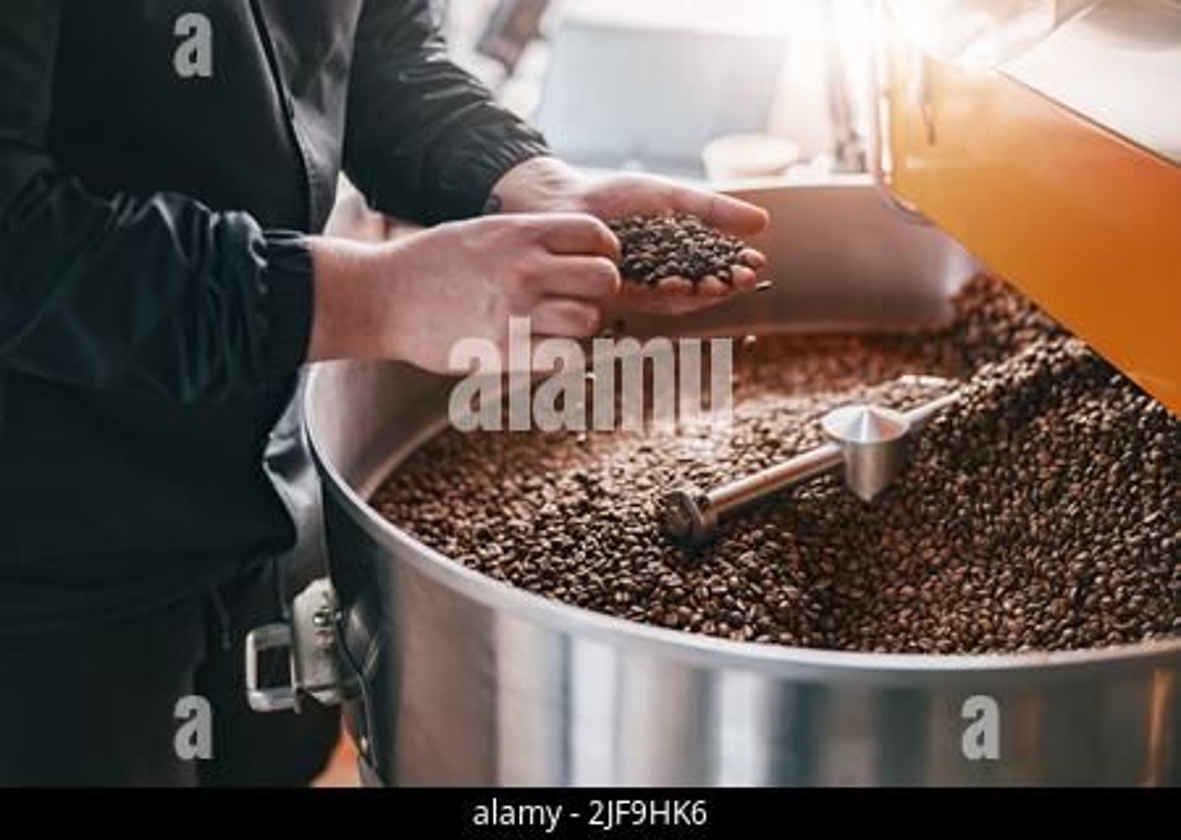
> is the metal clamp at x=300, y=654 thinner than 0.04 meters across
Reply YES or NO.
NO
> depth from camera for the metal clamp at x=300, y=654
about 1.59 meters
